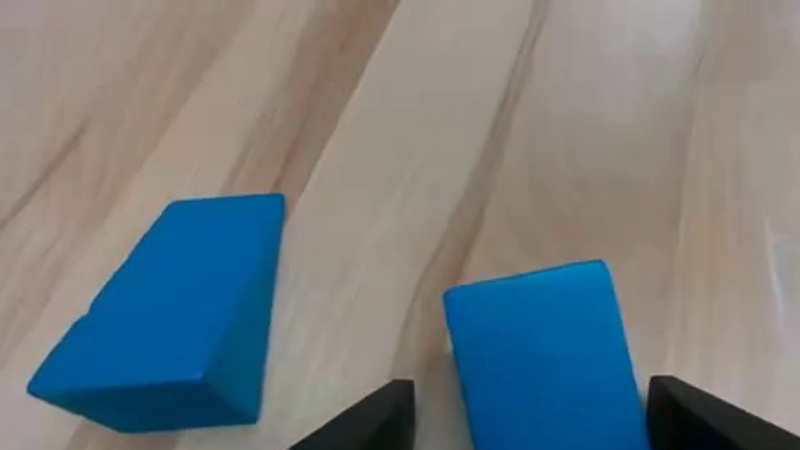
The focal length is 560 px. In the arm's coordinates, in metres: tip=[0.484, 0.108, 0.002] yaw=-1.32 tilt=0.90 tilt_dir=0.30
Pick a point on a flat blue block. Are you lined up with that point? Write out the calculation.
Flat blue block: pixel (557, 427)
Spot straight below the gripper: (532, 402)
Error right in the image ≈ 0.004 m
Error up in the image ≈ -0.009 m
Image right, in the arm's axes = (cos(yaw), sin(yaw)) = (cos(-1.32), sin(-1.32)) = (0.248, -0.969)
Image up, in the arm's axes = (-sin(yaw), cos(yaw)) = (0.969, 0.248)
Move = error right * image right + error up * image up = 0.004 * (0.248, -0.969) + (-0.009) * (0.969, 0.248) = (-0.008, -0.006) m
Target = tip + move = (0.484, 0.108) + (-0.008, -0.006) = (0.476, 0.102) m
Length of the move = sqrt((-0.008)^2 + (-0.006)^2) = 0.010 m
Lined up (within 0.02 m)? 0.010 < 0.02, so yes
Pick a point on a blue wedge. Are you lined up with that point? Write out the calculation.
Blue wedge: pixel (170, 315)
Spot straight below the gripper: (532, 402)
Error right in the image ≈ -0.066 m
Error up in the image ≈ 0.011 m
Image right, in the arm's axes = (cos(yaw), sin(yaw)) = (cos(-1.32), sin(-1.32)) = (0.248, -0.969)
Image up, in the arm's axes = (-sin(yaw), cos(yaw)) = (0.969, 0.248)
Move = error right * image right + error up * image up = -0.066 * (0.248, -0.969) + 0.011 * (0.969, 0.248) = (-0.006, 0.067) m
Target = tip + move = (0.484, 0.108) + (-0.006, 0.067) = (0.478, 0.175) m
Length of the move = sqrt((-0.006)^2 + 0.067^2) = 0.067 m
Lined up (within 0.02 m)? 0.067 >= 0.02, so no
